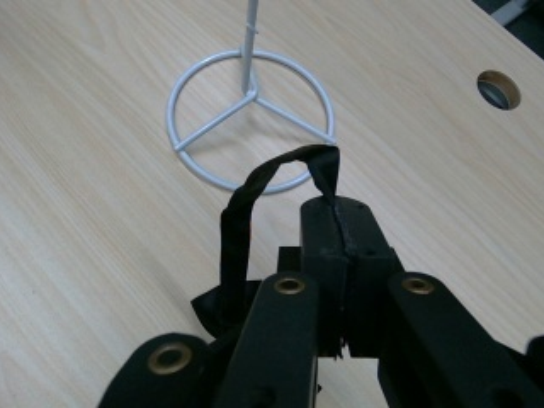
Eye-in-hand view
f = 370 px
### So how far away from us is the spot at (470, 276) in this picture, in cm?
28.0 cm

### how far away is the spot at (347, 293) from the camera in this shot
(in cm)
8.3 cm

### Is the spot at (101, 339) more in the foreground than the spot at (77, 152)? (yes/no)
Yes

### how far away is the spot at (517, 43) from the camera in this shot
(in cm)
38.3 cm

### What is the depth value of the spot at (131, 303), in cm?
24.4 cm

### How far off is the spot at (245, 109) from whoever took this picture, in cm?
30.9 cm

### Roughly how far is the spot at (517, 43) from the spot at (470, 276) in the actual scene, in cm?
27.9 cm

